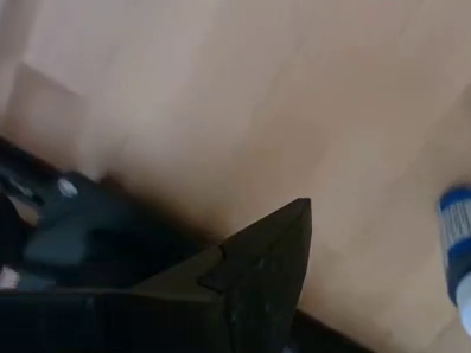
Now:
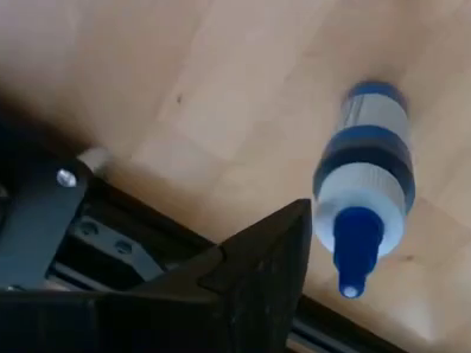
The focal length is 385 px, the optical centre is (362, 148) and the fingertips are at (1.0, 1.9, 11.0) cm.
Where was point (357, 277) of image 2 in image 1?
out of view
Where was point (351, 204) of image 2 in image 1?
out of view
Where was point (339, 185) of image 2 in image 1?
[470, 290]
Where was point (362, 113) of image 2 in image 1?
[470, 221]
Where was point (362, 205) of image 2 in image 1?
out of view
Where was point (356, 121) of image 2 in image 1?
[468, 230]
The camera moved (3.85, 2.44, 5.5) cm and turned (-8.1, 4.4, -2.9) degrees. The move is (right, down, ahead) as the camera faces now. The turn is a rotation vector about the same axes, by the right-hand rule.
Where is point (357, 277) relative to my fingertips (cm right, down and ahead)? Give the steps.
In image 1: out of view, so can't triangulate
Depth ≈ 9.2 cm
Right of the camera = (x - centre x) × depth / focal length = (357 - 362) × 9.2 / 385 = -0.1 cm
Down from the camera = (y - centre y) × depth / focal length = (277 - 148) × 9.2 / 385 = 3.1 cm
Offset = (right, down, depth) - fingertips = (-0.1, 3.1, 9.2) - (1.0, 1.9, 11.0) = (-1.1, 1.2, -1.8) cm
Between the fingers? yes
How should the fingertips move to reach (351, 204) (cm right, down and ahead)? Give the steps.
In image 1: out of view, so can't triangulate
Depth ≈ 11.2 cm
Right of the camera = (x - centre x) × depth / focal length = (351 - 362) × 11.2 / 385 = -0.3 cm
Down from the camera = (y - centre y) × depth / focal length = (204 - 148) × 11.2 / 385 = 1.6 cm
Offset = (right, down, depth) - fingertips = (-0.3, 1.6, 11.2) - (1.0, 1.9, 11.0) = (-1.3, -0.3, 0.2) cm
Between the fingers? yes
